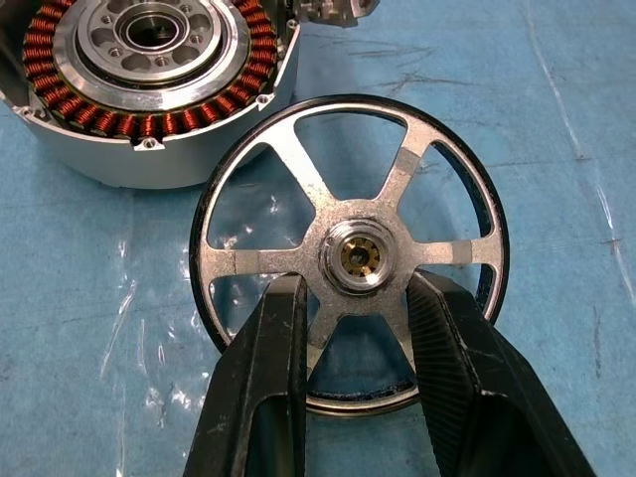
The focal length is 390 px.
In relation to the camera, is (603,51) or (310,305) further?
(603,51)

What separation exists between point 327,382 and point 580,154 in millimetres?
139

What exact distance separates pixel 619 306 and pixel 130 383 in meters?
0.162

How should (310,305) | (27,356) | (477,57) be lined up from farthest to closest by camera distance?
1. (477,57)
2. (27,356)
3. (310,305)

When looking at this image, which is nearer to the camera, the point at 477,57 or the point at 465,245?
the point at 465,245

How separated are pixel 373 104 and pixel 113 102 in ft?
0.249

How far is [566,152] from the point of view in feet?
0.525

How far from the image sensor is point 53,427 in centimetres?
10.7

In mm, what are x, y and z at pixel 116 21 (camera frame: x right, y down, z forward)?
(-62, -69, 124)

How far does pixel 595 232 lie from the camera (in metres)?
0.146

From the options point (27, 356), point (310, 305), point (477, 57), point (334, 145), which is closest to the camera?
point (310, 305)

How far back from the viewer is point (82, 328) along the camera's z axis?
0.117m

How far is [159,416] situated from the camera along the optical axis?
0.110 meters

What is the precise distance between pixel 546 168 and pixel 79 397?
18.1 cm

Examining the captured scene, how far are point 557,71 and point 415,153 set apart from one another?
0.132m

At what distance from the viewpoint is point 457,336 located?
0.069 m

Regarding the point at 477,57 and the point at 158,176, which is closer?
the point at 158,176

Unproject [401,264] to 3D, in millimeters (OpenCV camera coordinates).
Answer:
(22, 6, 96)

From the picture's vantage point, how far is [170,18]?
5.08 inches

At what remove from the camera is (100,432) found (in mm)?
107

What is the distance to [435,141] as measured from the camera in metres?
0.099

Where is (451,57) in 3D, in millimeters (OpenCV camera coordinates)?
(63, -82, 175)

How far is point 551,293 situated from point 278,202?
0.328ft
